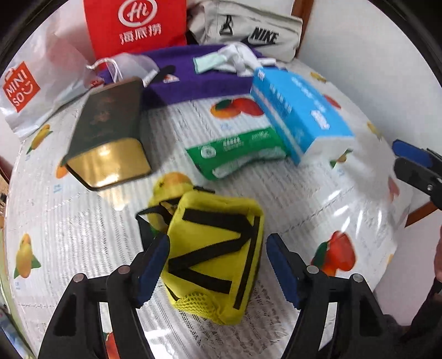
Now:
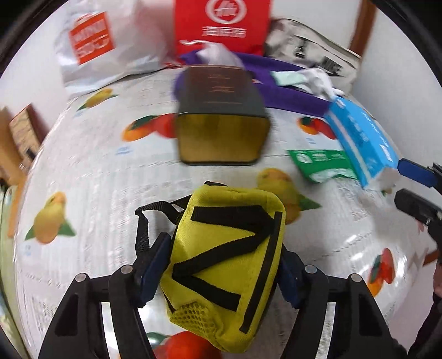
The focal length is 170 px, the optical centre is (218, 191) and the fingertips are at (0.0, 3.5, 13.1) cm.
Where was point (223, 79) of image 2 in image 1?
[108, 103]
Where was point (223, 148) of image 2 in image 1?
[113, 170]
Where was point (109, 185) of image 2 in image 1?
[52, 220]
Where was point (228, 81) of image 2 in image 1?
[111, 104]
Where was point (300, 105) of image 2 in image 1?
[218, 88]
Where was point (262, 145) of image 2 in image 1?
[148, 156]
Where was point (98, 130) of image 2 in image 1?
[41, 172]
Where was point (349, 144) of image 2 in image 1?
[275, 118]
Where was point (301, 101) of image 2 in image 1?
[217, 84]
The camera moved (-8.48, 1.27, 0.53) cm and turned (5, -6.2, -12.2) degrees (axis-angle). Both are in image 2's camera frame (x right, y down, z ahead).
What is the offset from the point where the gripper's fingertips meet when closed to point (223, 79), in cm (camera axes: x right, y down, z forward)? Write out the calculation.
Match in image 1: (108, 103)
Lens distortion: too large to triangulate
Depth by eye ≈ 14.5 cm
Right of the camera ≈ 0.5 cm
Down from the camera ≈ -11.5 cm
Offset = (right, down, depth) - fingertips = (0.5, -11.5, 14.5) - (0.0, 3.5, 13.1) = (0.5, -15.0, 1.4) cm
Would the fingertips close on that exact spot? no
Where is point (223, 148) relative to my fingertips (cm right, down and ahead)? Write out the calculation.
Match in image 1: (113, 170)
Lens distortion: too large to triangulate
Depth by eye ≈ 14.8 cm
Right of the camera ≈ 0.4 cm
Down from the camera ≈ -3.9 cm
Offset = (right, down, depth) - fingertips = (0.4, -3.9, 14.8) - (0.0, 3.5, 13.1) = (0.4, -7.4, 1.7) cm
Would the fingertips close on that exact spot? no
